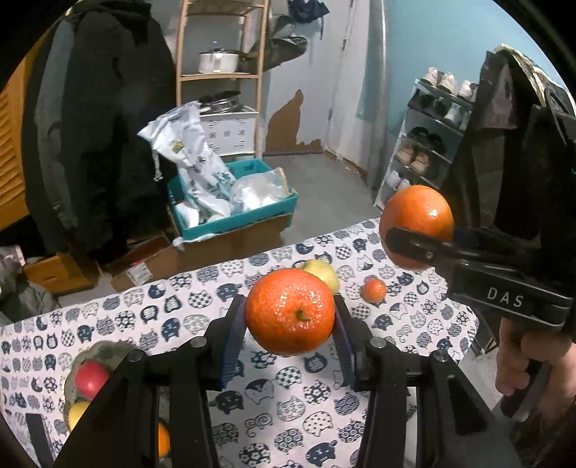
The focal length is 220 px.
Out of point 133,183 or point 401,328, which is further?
point 133,183

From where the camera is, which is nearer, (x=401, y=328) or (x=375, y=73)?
(x=401, y=328)

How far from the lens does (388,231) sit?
0.469 feet

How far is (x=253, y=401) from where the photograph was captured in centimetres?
24.9

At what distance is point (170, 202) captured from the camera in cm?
57.1

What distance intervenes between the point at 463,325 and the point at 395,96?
1.481 m

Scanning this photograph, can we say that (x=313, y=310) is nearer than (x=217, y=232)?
Yes

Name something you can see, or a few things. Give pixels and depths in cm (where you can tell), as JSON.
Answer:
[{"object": "red fruit", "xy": [90, 377]}, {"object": "small tangerine", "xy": [374, 289], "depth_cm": 39.4}, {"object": "tabletop", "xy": [202, 302], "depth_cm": 34.8}, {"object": "larger orange", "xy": [415, 215], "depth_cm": 13.5}, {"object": "bowl", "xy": [104, 351]}, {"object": "pale yellow-green fruit", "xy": [325, 275]}]

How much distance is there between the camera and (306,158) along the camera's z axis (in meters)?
1.821

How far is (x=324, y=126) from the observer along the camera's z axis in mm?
1776

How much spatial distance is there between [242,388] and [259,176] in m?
0.520

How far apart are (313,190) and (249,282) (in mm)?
1142

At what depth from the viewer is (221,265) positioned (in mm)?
399

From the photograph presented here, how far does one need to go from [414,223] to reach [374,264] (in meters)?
0.373

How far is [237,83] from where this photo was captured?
82.2 cm

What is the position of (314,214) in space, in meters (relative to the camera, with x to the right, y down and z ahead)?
(0.159, -0.161, 1.231)

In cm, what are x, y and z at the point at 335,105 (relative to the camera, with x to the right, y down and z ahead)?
(42.9, -120.7, 164.0)

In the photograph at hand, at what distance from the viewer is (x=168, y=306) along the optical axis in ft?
1.044
